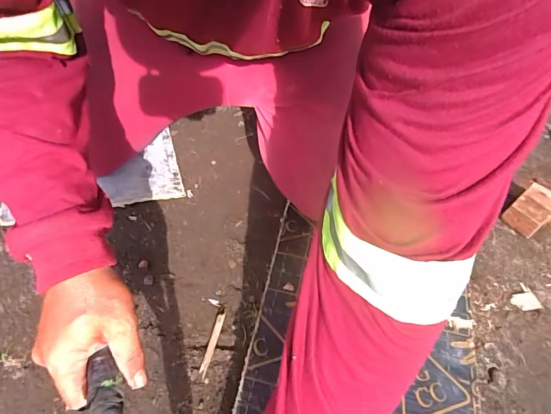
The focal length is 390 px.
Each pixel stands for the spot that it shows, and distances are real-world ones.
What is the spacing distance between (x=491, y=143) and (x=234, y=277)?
409mm

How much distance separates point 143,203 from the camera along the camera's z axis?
583mm

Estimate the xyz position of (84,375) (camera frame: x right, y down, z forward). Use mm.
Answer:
(-148, 131, 303)

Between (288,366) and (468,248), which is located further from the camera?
(288,366)

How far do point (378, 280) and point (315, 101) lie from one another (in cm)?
26.1

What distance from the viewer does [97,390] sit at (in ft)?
0.963

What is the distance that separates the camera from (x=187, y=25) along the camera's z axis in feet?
1.101

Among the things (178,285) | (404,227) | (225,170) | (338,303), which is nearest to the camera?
(404,227)

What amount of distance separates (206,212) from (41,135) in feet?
0.996

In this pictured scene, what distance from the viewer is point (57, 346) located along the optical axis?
0.293 metres

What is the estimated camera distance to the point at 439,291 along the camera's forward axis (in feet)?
0.750

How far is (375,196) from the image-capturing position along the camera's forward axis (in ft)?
0.675

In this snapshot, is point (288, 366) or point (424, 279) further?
point (288, 366)

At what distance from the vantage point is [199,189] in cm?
62.3

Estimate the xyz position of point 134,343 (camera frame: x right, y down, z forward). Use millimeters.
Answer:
(-115, 112, 318)

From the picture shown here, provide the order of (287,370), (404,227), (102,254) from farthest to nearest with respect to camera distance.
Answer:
(102,254), (287,370), (404,227)

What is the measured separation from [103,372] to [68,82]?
0.247m

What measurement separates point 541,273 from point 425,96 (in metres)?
0.557

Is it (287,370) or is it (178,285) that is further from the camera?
(178,285)

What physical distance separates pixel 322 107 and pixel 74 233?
0.904 ft

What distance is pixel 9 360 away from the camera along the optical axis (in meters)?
0.442

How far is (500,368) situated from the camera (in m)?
0.495

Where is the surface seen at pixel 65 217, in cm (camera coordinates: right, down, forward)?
(-16.7, 0.8, 31.1)
